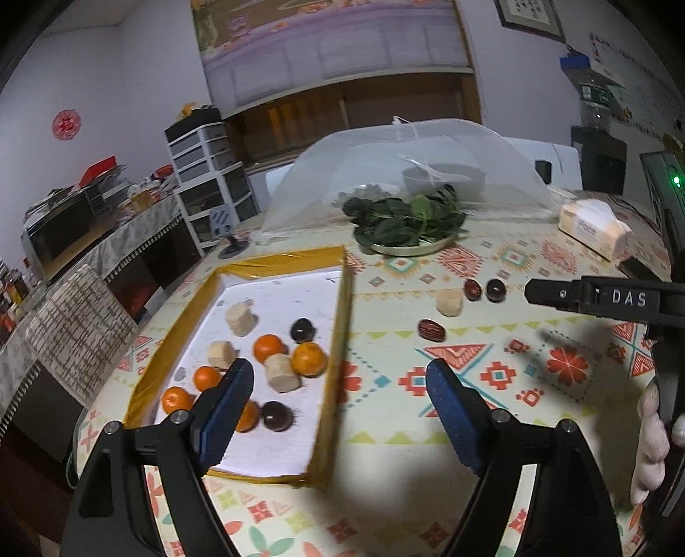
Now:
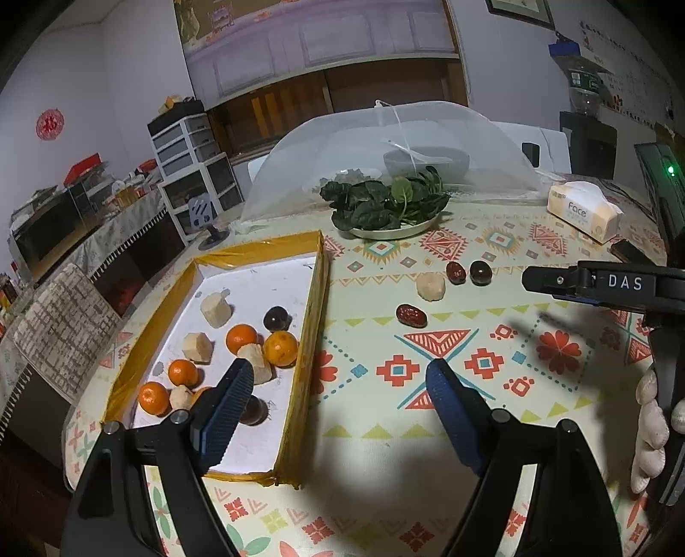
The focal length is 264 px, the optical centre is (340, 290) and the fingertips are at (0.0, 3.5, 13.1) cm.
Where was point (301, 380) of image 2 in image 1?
[329, 389]
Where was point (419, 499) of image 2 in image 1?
[436, 500]
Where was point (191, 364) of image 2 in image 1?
[216, 371]
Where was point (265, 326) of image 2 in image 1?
[291, 337]
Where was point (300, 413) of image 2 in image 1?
[328, 420]
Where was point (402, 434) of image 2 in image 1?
[423, 440]
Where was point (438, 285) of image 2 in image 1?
[456, 301]
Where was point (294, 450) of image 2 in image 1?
[322, 454]
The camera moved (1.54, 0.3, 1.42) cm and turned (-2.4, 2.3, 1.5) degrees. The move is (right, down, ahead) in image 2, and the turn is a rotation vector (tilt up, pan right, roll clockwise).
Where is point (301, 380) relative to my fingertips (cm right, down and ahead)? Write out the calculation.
In image 1: (329, 389)
Lens distortion: too large to triangulate
Estimated depth ≈ 19.1 cm
Right of the camera ≈ -3.0 cm
Down from the camera ≈ 6.9 cm
Offset = (right, down, depth) − fingertips = (-3.0, 6.9, 19.1) − (0.0, 3.5, 13.1) = (-3.0, 3.4, 6.0) cm
Between the fingers? no
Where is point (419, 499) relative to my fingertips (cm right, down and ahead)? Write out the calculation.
In image 1: (436, 500)
Lens distortion: too large to triangulate
Estimated depth ≈ 13.1 cm
Right of the camera ≈ 5.4 cm
Down from the camera ≈ 14.2 cm
Offset = (right, down, depth) − fingertips = (5.4, 14.2, 13.1) − (0.0, 3.5, 13.1) = (5.4, 10.7, 0.0) cm
Between the fingers? no
